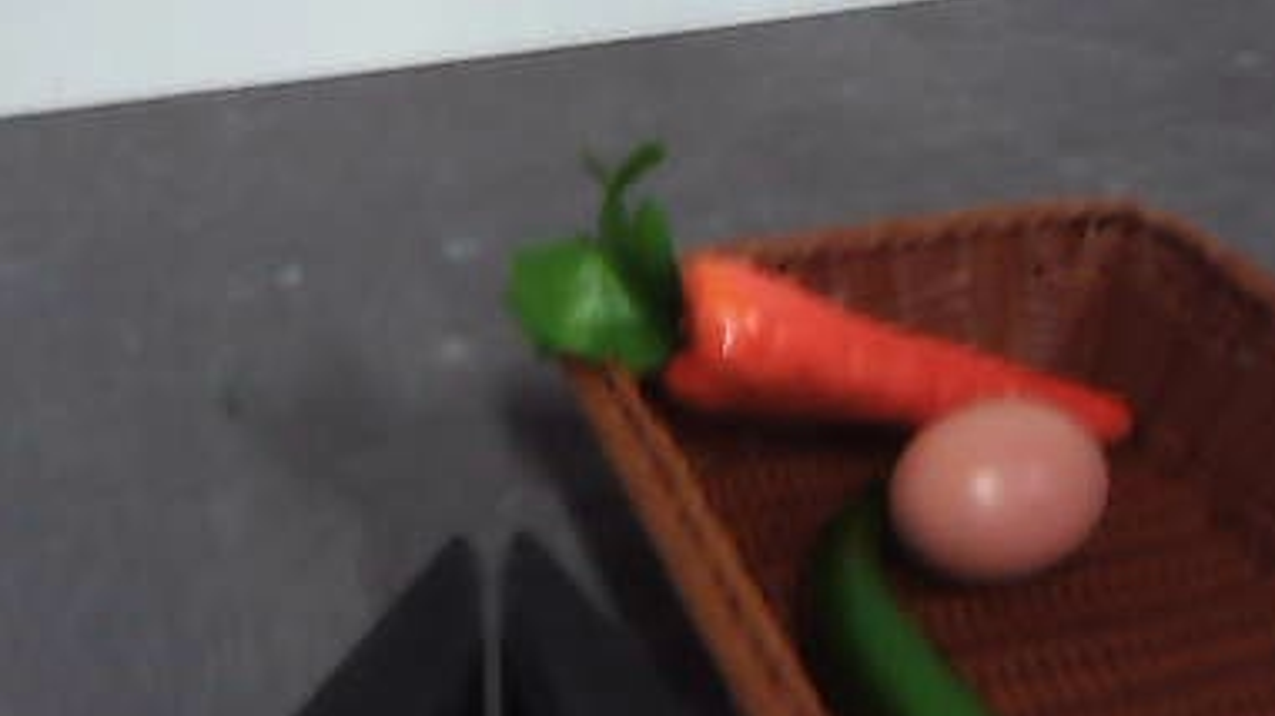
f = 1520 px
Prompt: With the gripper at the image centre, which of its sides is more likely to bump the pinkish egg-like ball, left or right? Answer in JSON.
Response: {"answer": "right"}

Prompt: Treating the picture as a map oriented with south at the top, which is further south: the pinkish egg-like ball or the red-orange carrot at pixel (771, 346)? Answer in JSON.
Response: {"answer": "the red-orange carrot"}

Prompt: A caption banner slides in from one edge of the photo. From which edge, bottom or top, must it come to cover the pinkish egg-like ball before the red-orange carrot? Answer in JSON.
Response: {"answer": "bottom"}

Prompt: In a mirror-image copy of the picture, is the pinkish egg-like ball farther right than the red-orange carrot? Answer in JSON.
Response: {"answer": "no"}

